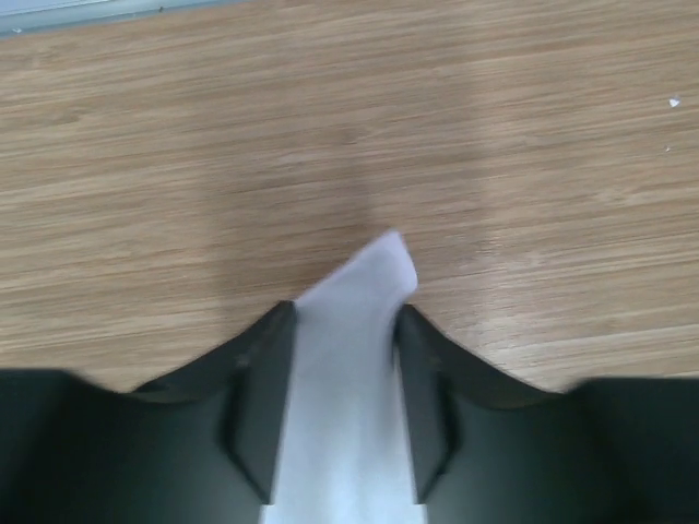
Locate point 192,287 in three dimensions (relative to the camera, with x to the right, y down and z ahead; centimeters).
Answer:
(-5.7, 0.9, 15.4)

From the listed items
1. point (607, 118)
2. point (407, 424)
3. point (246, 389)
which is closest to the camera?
point (246, 389)

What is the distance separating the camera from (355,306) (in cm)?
14.5

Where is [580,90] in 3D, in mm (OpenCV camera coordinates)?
(81, -60, 149)

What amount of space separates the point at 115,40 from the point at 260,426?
5.64 inches

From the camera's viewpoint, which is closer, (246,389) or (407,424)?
(246,389)

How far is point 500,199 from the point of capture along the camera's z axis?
0.494 feet

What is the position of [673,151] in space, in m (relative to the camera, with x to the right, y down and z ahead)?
(0.113, -0.039, 0.149)

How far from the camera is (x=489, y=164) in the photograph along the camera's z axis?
15.0 cm

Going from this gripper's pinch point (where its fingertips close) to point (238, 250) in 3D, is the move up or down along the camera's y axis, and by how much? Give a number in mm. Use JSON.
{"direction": "up", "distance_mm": 22}

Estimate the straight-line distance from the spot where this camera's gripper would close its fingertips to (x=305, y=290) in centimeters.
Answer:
1.6

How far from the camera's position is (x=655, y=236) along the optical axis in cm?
15.0

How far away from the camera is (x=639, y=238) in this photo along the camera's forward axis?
0.15 m

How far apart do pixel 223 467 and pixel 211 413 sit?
13 millimetres

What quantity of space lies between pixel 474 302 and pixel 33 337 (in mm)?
162

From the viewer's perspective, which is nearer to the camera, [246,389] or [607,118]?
[246,389]

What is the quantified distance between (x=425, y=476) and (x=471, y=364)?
2.6 centimetres

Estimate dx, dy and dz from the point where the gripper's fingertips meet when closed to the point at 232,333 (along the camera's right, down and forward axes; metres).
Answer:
(-0.040, 0.008, 0.006)

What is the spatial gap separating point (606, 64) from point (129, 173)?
0.17m

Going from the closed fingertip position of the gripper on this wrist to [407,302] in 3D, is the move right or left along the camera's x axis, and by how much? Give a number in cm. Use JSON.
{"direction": "right", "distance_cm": 2.3}

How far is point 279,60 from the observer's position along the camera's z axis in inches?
5.89

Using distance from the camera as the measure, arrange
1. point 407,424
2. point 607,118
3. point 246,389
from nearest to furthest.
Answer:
1. point 246,389
2. point 407,424
3. point 607,118

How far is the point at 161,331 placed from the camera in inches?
6.12

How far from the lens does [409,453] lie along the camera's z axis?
5.77 inches

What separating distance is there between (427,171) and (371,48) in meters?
0.05

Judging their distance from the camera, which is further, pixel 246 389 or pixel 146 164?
pixel 146 164

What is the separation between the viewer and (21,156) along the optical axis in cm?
15.3
